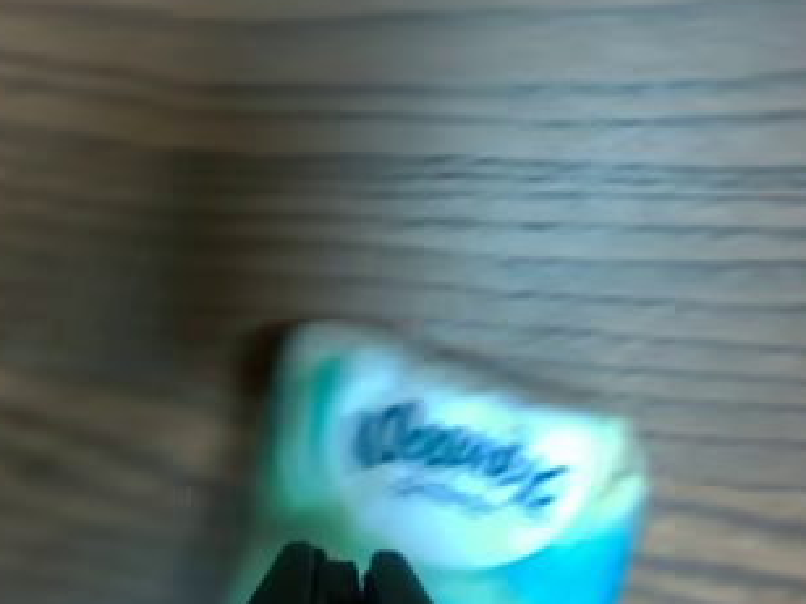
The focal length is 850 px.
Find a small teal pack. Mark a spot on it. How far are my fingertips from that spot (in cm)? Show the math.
Where the fingertips would meet: pixel (333, 588), depth ~ 9.5 cm
Small teal pack: pixel (440, 466), depth ~ 11.2 cm
Forward = object depth - fingertip depth = 11.2 - 9.5 = 1.7 cm
Right of the fingertips ~ 1.4 cm
Down from the fingertips ~ -1.0 cm
Straight-line distance = sqrt(forward**2 + right**2 + down**2) = sqrt(1.7**2 + 1.4**2 + (-1.0)**2) = 2.4 cm
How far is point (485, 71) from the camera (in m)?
0.140
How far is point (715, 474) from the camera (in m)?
0.143
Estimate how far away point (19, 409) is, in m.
0.143
